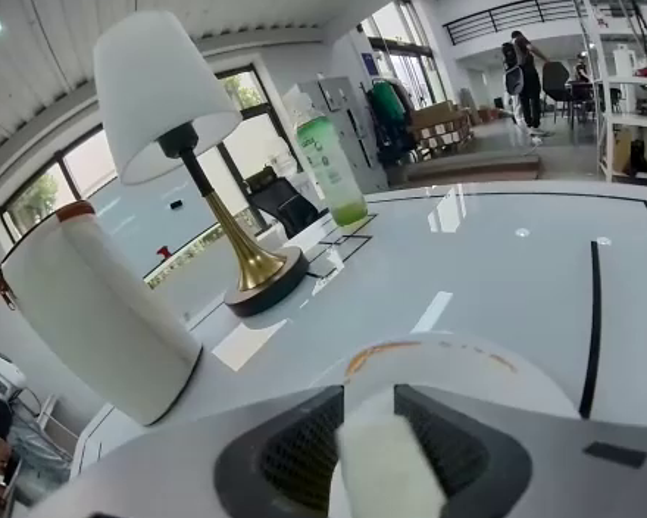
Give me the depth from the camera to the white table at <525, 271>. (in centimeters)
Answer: Close to 12.1 cm.
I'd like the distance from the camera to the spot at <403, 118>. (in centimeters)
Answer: The camera is 331.2 cm from the spot at <403, 118>.
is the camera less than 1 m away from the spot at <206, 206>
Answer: no
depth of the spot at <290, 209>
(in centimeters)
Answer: About 177.7 cm from the camera.
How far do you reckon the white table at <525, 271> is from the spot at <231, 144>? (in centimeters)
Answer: About 338.0 cm, straight-line.
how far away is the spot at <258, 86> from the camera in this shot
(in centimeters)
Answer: It's 283.3 cm away.
